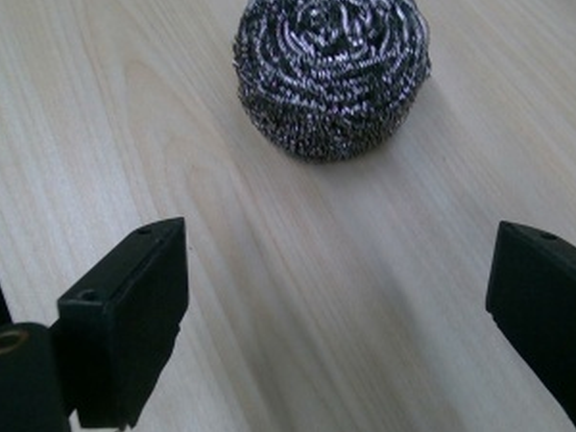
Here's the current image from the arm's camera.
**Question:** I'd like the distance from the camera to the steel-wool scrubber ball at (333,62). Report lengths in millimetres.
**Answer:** 112 millimetres from the camera.

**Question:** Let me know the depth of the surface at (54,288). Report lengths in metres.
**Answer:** Depth: 0.136 metres.

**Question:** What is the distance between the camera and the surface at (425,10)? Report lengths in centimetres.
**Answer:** Maybe 16.3 centimetres.

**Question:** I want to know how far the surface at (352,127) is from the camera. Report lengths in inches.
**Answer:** Maybe 4.6 inches.

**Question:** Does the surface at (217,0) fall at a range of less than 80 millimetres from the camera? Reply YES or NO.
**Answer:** NO

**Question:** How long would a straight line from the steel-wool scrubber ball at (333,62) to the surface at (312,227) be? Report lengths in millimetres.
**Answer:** The distance is about 54 millimetres.

